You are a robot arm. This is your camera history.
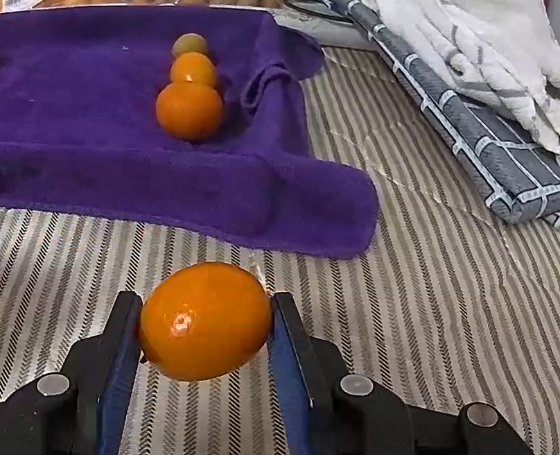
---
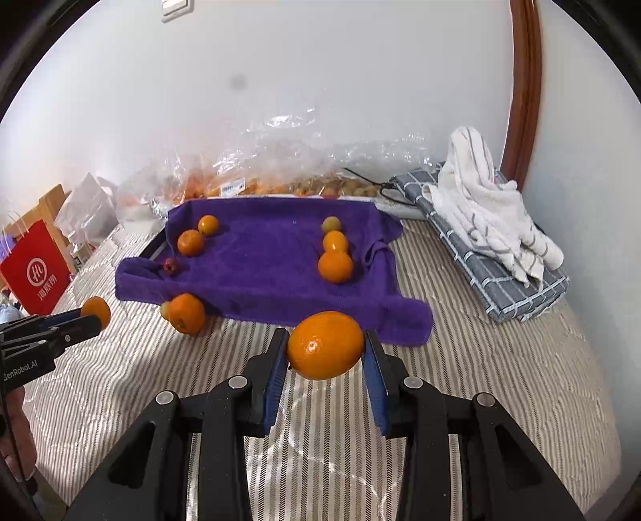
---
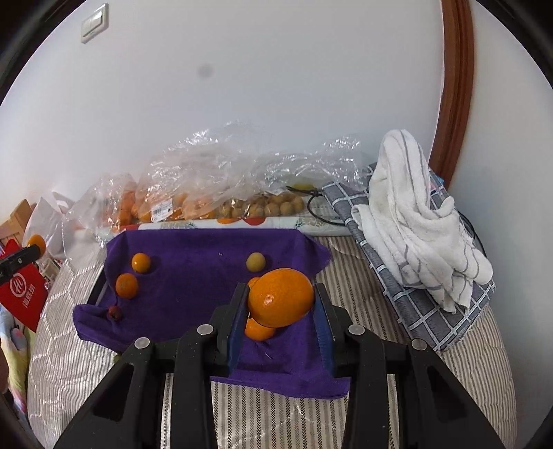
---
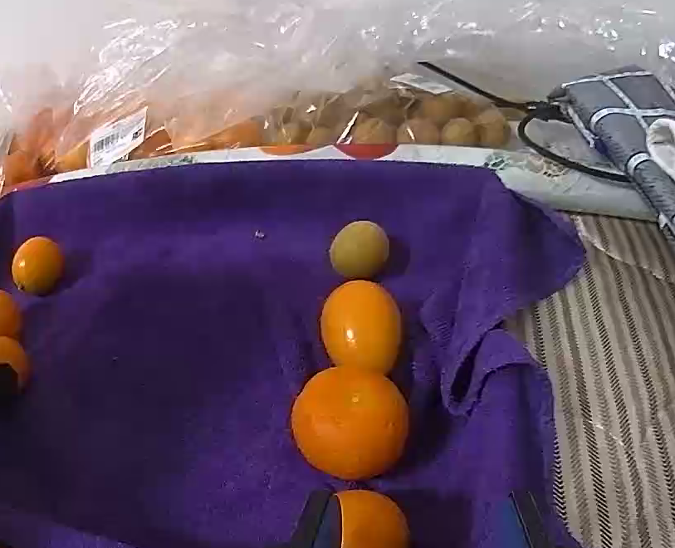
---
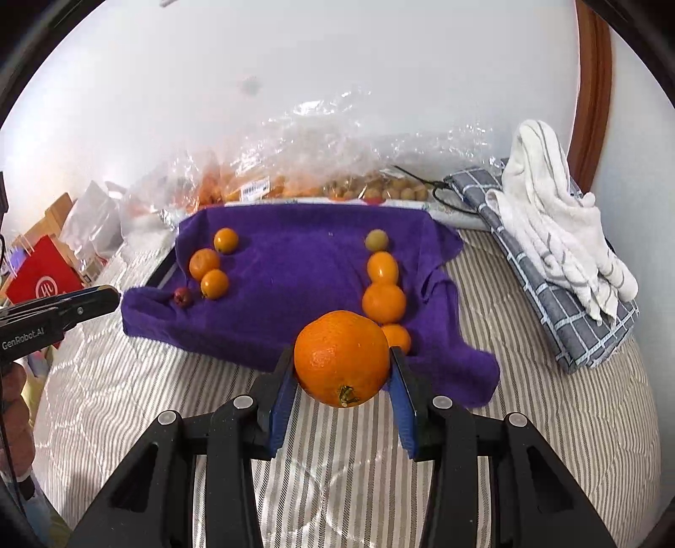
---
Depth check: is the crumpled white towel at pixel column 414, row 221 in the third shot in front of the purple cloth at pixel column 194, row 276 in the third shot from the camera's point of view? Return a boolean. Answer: true
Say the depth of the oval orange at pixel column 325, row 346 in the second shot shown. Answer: ~100 millimetres
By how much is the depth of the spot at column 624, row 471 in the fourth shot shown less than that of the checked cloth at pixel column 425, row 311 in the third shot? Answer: 53 millimetres
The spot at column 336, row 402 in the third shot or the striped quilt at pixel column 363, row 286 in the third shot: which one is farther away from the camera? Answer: the striped quilt at pixel column 363, row 286 in the third shot
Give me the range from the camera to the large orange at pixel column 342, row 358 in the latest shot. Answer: ~99 millimetres
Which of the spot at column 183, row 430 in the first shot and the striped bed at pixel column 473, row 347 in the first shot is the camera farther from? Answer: the striped bed at pixel column 473, row 347 in the first shot
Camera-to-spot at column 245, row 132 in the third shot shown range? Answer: ~312 millimetres
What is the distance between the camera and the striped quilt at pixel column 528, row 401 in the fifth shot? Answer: ~169 millimetres
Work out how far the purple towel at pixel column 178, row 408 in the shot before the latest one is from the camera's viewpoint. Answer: ~199 millimetres
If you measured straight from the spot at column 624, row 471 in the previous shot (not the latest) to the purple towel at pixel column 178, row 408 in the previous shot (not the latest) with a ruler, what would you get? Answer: ~178 millimetres
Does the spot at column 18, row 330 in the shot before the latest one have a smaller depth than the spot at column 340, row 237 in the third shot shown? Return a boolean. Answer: true
